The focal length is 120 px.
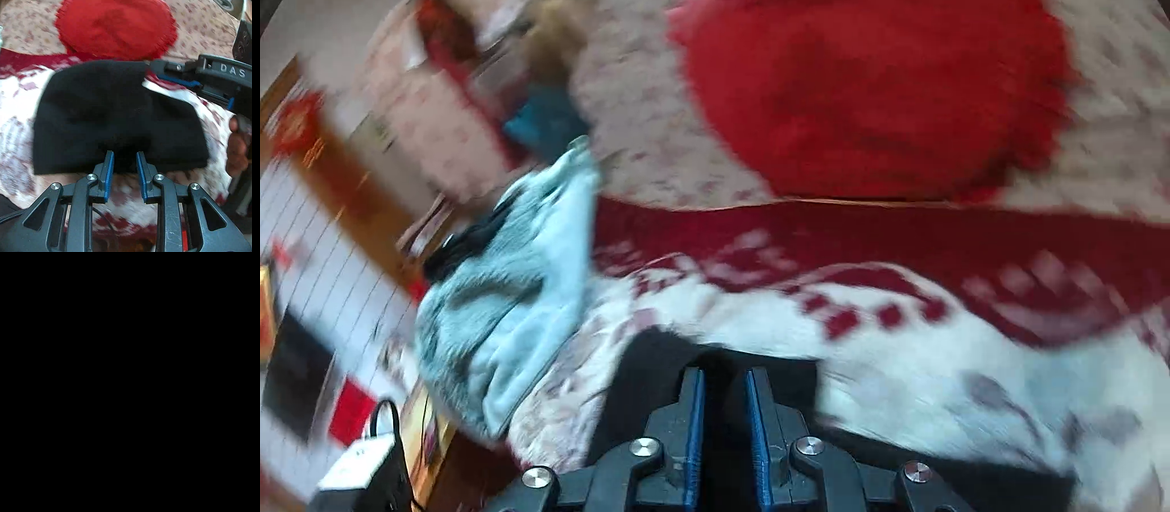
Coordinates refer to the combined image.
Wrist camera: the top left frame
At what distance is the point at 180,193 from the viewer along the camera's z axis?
2.51 inches

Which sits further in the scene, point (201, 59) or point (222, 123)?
point (222, 123)

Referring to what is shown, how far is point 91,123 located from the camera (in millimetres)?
140

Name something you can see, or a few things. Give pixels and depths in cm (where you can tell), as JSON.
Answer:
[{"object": "floral sheet", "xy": [203, 25]}, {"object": "black pants", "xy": [118, 116]}, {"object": "red fringed cloth", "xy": [116, 27], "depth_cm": 26.7}]

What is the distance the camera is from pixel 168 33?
1.014 feet

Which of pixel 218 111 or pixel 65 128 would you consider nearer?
pixel 65 128

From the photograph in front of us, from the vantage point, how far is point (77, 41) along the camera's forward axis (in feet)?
0.966

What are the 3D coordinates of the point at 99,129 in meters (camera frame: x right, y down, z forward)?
(-0.031, 0.004, 0.139)

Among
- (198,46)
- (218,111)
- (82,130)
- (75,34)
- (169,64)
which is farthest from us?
(198,46)

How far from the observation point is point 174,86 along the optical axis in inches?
11.95

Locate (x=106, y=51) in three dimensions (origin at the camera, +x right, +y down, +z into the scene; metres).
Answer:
(-0.061, -0.243, 0.330)

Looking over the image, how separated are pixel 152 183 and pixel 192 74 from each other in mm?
105

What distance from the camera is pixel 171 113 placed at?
7.21 inches

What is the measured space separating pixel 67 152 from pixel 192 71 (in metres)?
0.159

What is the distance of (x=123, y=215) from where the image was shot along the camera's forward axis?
0.137 m

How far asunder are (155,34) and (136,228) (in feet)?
1.609

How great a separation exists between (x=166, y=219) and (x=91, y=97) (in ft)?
0.464

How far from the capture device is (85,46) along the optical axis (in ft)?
1.017
